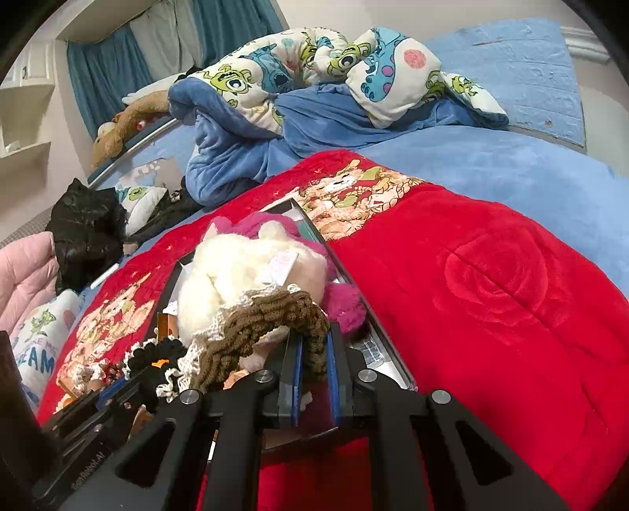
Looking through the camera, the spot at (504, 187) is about 24 cm away.
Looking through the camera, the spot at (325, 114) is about 72 cm away.
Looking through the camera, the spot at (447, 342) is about 13 cm away.
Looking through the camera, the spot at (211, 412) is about 7 cm away.
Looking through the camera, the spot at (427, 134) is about 59 cm away.
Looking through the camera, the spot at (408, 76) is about 54 cm away.
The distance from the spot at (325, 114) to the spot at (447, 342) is 83 cm.
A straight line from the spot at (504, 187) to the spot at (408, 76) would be 58 cm long.
